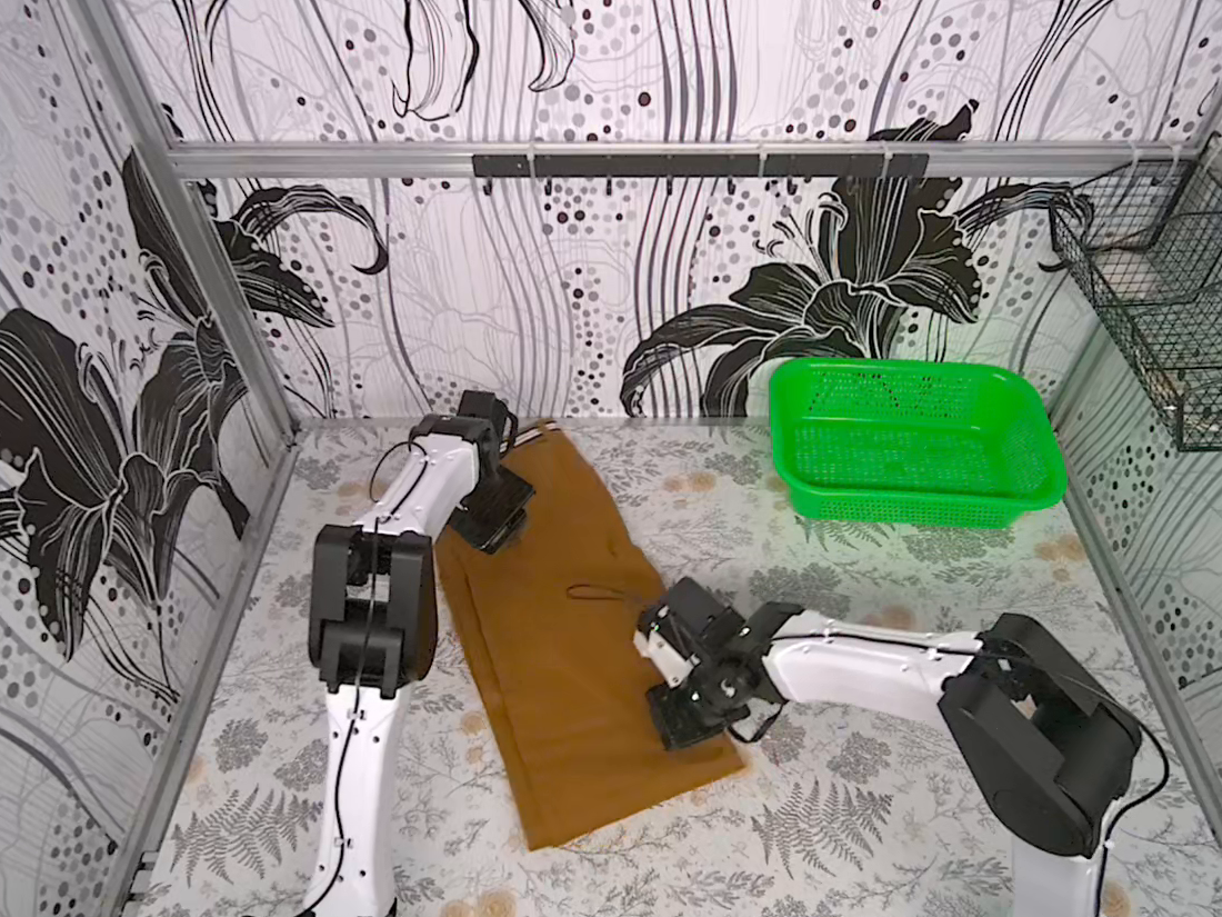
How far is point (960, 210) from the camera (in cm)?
102.1
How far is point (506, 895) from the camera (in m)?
0.82
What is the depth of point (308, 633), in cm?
66.2
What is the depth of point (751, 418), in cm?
127.8
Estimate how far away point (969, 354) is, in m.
1.19
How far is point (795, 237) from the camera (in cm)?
104.8
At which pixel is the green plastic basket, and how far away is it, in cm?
(861, 442), 121.1 cm
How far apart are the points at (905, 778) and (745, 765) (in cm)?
17.4
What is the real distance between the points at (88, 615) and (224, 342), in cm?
43.0
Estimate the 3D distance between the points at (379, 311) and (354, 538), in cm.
56.2
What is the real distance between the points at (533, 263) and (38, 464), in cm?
59.8
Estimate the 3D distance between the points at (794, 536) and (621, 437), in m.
0.30
